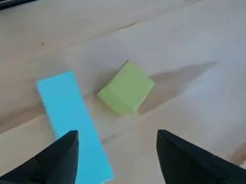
Aligning the fingers with the light green cube at (125, 88), as seen in the wrist camera, takes a vertical move of 1 centimeter up.
Looking through the camera, the teal bar at (81, 124) is about 16 centimeters away.
